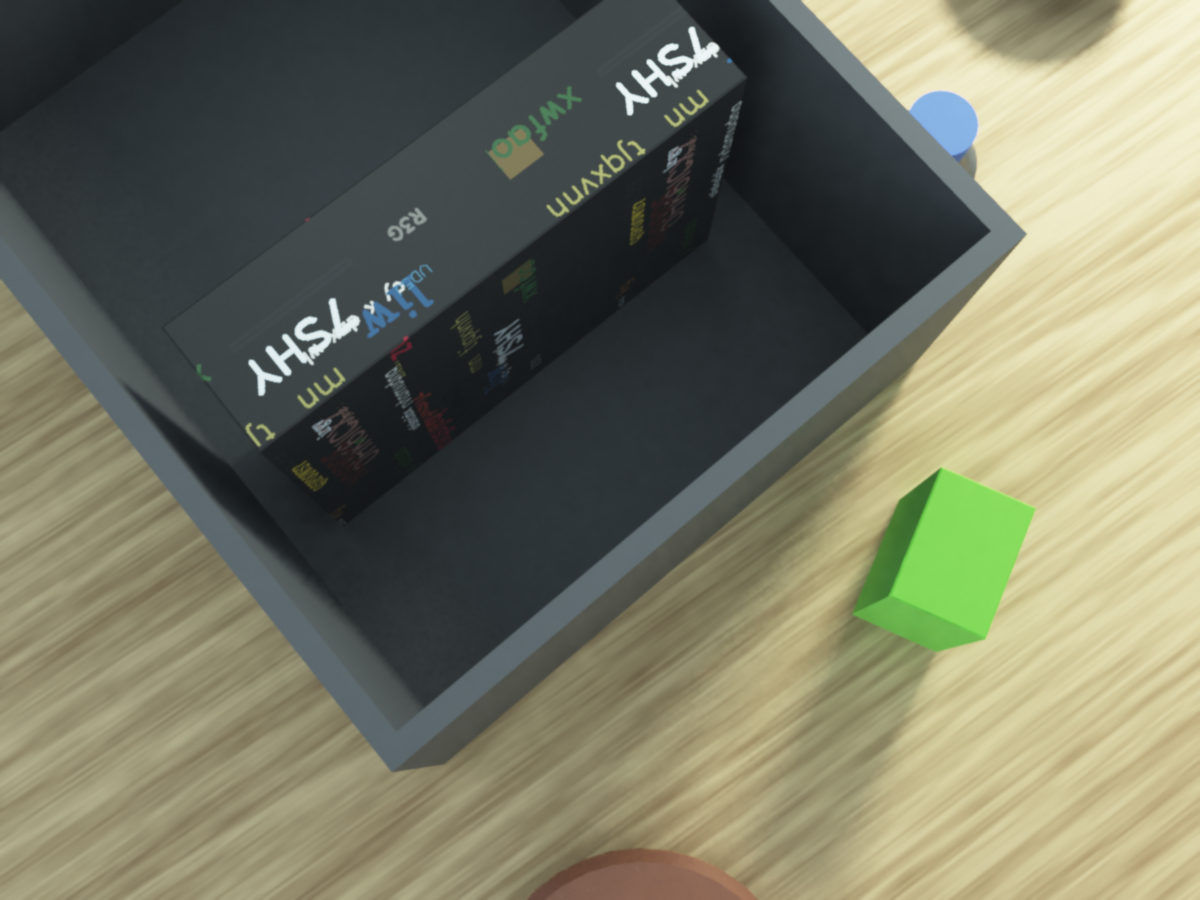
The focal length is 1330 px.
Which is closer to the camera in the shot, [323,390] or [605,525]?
[323,390]

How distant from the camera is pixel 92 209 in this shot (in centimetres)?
66.8

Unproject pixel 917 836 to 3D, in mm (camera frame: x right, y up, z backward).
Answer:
(146, -177, -609)

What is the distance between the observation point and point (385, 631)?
624 mm

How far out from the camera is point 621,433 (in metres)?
0.646

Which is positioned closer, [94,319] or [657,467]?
[94,319]

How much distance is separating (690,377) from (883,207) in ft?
0.462

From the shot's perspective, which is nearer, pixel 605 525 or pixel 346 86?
pixel 605 525

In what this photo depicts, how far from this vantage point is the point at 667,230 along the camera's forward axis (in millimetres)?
602

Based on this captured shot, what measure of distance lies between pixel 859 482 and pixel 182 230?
1.178 feet

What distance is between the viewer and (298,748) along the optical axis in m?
0.615

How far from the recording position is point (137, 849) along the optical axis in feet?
1.984

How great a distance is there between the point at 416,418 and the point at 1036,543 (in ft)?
0.994

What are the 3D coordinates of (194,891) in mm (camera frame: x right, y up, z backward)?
(-184, -200, -601)

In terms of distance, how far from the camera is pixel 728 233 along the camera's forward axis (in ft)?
2.194

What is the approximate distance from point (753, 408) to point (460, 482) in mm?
147

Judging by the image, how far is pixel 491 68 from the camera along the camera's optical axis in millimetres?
687
